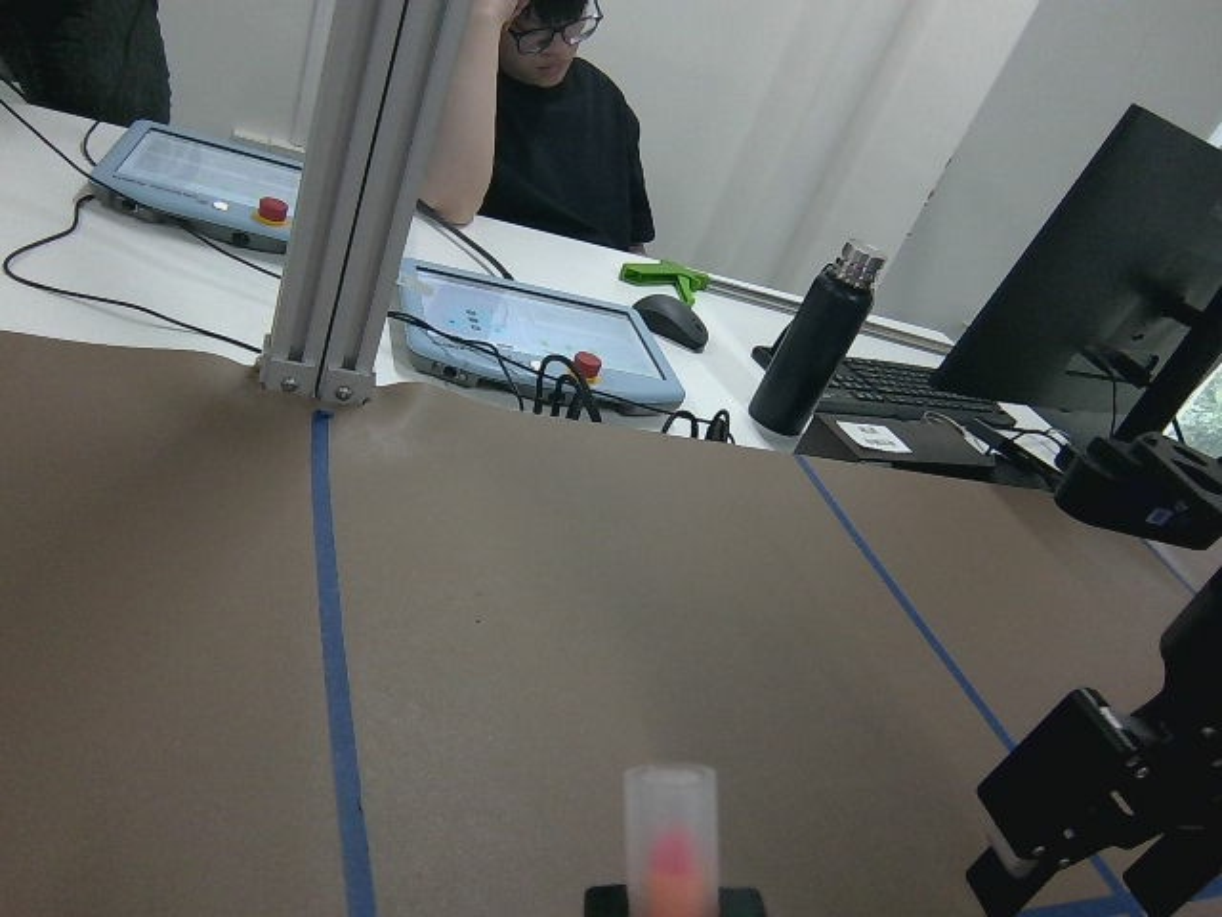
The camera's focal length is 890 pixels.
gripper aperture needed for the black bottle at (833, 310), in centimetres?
6.8cm.
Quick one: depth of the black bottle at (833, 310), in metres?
0.966m.
